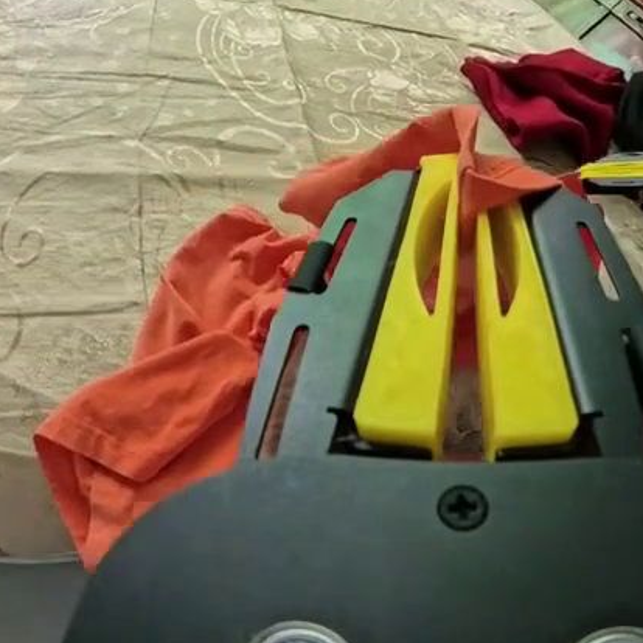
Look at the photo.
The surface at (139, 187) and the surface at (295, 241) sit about 234 mm from each other.
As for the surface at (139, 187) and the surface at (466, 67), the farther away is the surface at (466, 67).
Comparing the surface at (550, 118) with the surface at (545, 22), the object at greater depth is the surface at (545, 22).
